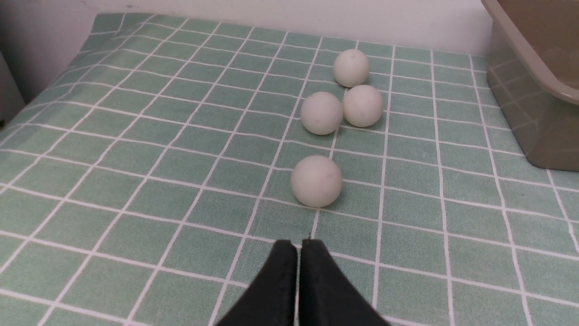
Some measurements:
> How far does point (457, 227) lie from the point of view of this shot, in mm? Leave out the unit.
319
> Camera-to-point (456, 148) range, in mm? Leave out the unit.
391
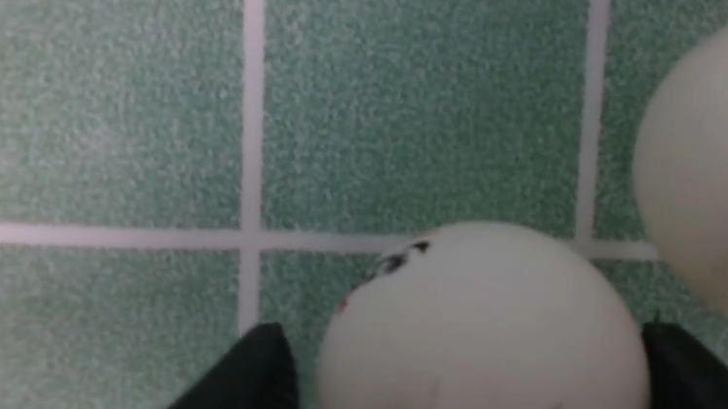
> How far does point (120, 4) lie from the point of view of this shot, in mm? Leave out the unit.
121
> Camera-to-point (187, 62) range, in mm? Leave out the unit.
122
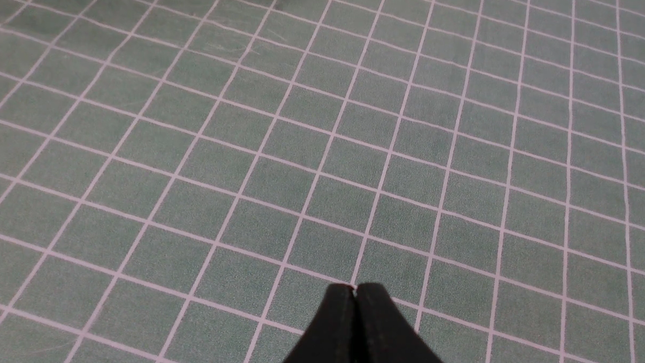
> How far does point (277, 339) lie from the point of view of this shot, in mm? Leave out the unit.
298
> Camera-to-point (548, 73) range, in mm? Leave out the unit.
458
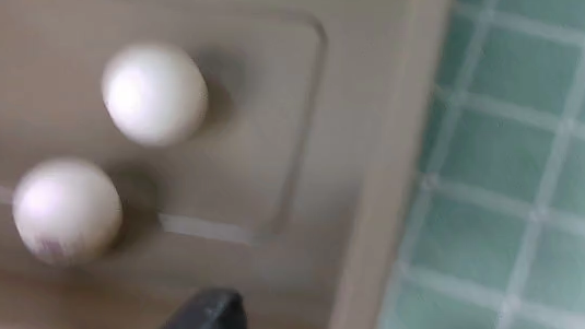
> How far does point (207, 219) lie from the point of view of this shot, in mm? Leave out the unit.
422
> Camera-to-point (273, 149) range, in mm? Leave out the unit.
420
